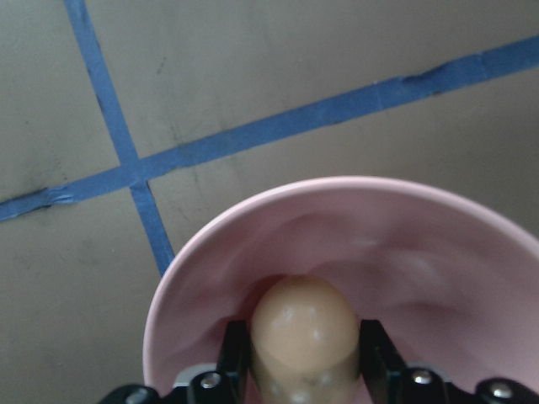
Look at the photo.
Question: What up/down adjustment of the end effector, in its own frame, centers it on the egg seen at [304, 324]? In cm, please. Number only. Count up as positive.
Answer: 1.9

